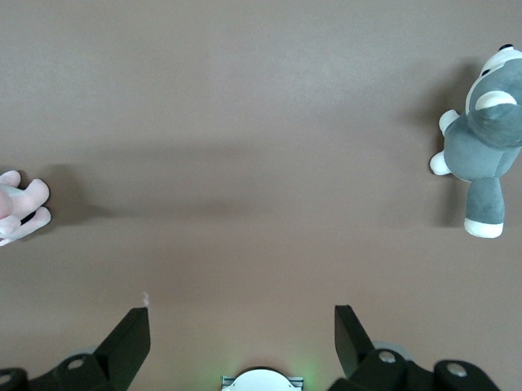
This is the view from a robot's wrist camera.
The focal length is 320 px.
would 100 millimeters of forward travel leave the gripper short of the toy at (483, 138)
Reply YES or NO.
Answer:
YES.
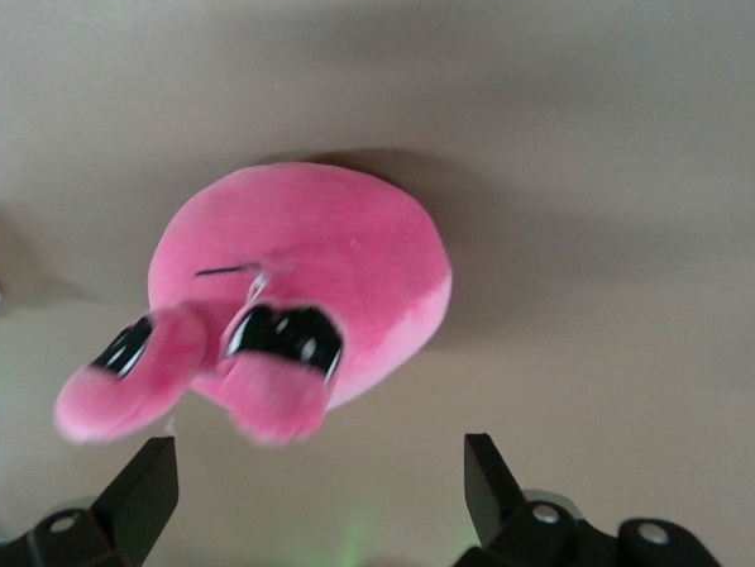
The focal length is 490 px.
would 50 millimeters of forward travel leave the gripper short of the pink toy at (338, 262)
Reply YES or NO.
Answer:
YES.
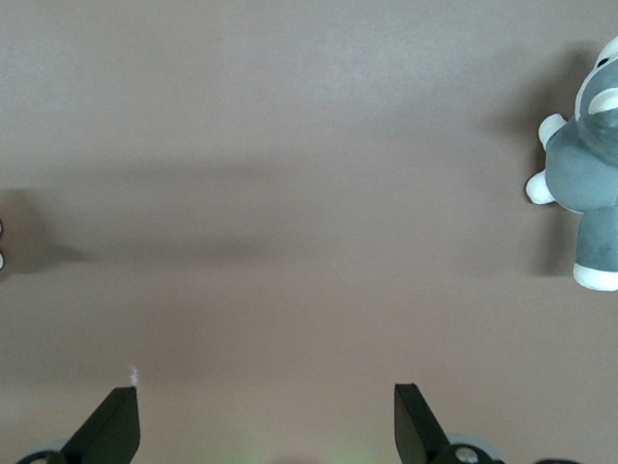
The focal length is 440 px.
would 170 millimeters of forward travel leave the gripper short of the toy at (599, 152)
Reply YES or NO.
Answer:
YES.
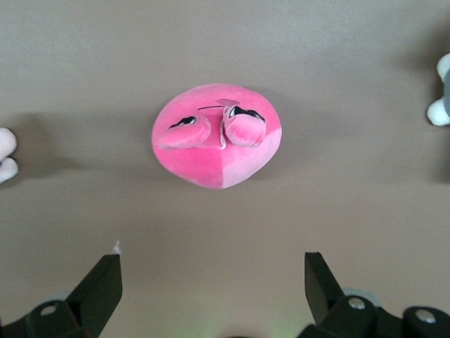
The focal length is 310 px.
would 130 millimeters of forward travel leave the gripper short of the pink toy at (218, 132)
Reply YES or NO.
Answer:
YES.
